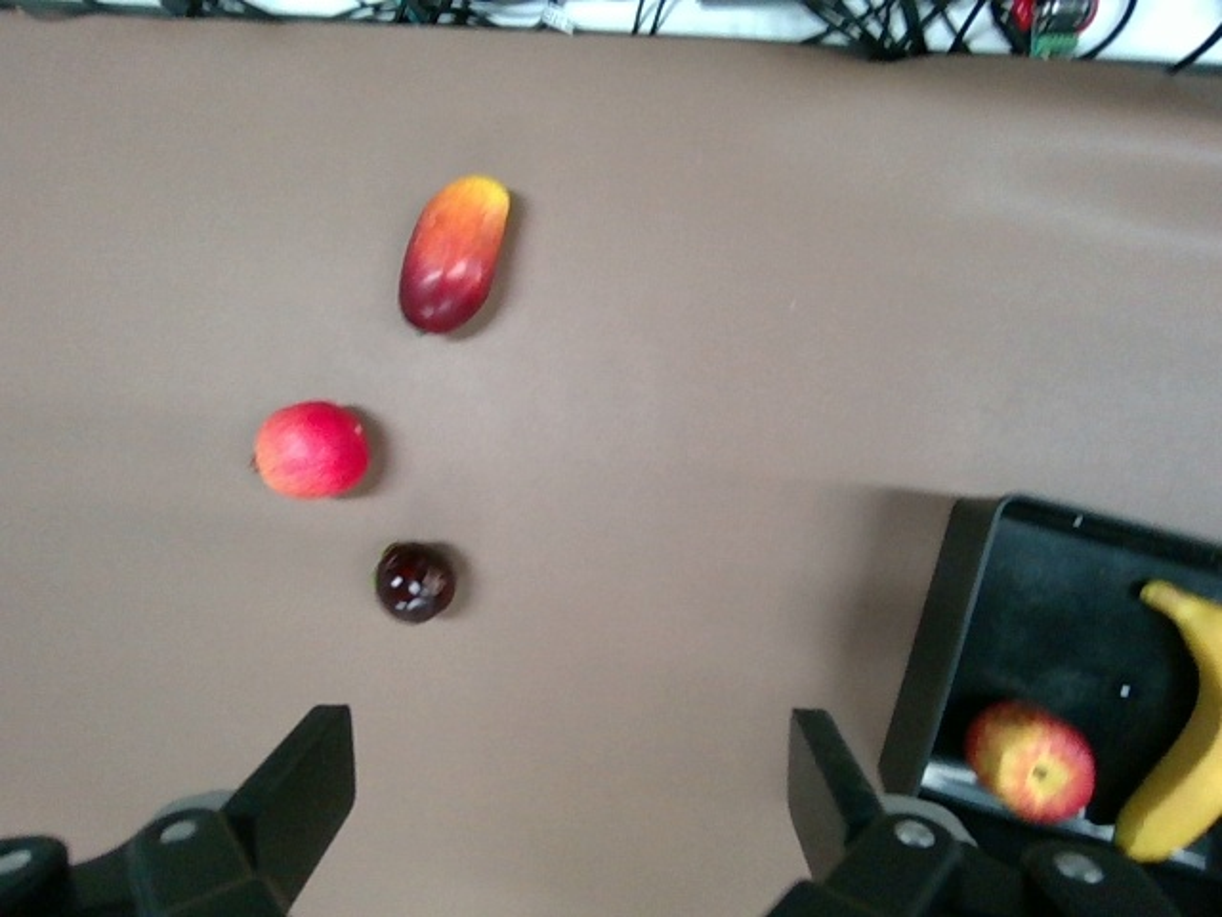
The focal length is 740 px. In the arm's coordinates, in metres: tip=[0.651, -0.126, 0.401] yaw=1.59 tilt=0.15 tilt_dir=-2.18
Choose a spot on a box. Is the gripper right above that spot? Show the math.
Box: pixel (949, 650)
Where the gripper would land: (669, 546)
Offset right in the picture ≈ 0.181 m
Offset up in the picture ≈ -0.057 m
Picture right, in the arm's axes = (cos(yaw), sin(yaw)) = (cos(1.59), sin(1.59)) = (-0.019, 1.000)
Picture up, in the arm's axes = (-sin(yaw), cos(yaw)) = (-1.000, -0.019)
Move = offset right × picture right + offset up × picture up = 0.181 × (-0.019, 1.000) + (-0.057) × (-1.000, -0.019) = (0.054, 0.182) m
Goal = tip + move = (0.651, -0.126) + (0.054, 0.182) = (0.705, 0.056) m
Distance to move = √(0.054² + 0.182²) = 0.190 m
Lined up (within 0.02 m)? 0.190 ≥ 0.02, so no
